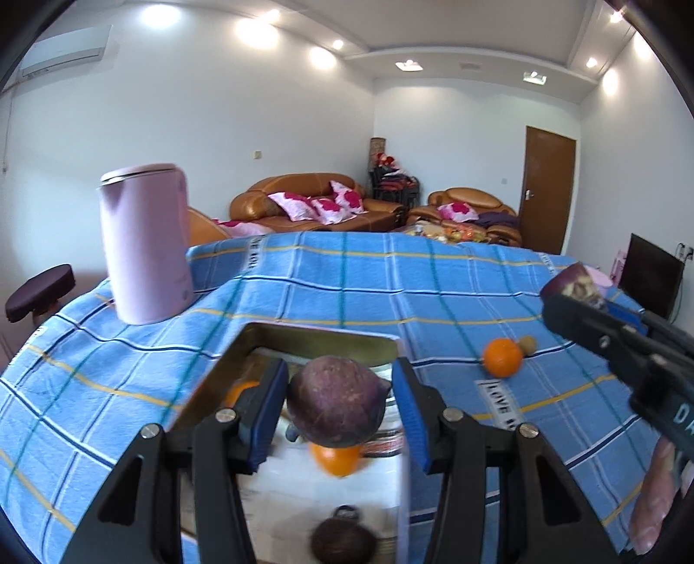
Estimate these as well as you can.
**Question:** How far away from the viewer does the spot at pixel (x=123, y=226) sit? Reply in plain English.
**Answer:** The camera depth at the spot at pixel (x=123, y=226) is 24 cm.

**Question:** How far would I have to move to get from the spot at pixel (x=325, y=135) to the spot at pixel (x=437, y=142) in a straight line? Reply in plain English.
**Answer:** The spot at pixel (x=325, y=135) and the spot at pixel (x=437, y=142) sit about 182 cm from each other.

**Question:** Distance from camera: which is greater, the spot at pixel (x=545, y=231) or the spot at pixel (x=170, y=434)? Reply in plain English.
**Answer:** Seen from the camera, of the spot at pixel (x=545, y=231) and the spot at pixel (x=170, y=434) the further one is the spot at pixel (x=545, y=231).

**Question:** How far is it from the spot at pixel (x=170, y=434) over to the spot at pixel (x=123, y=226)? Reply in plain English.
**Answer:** A straight line from the spot at pixel (x=170, y=434) to the spot at pixel (x=123, y=226) would be 31 cm long.

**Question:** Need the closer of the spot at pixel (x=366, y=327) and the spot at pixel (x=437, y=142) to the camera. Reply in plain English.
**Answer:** Between the spot at pixel (x=366, y=327) and the spot at pixel (x=437, y=142), the one that comes first in depth is the spot at pixel (x=366, y=327).

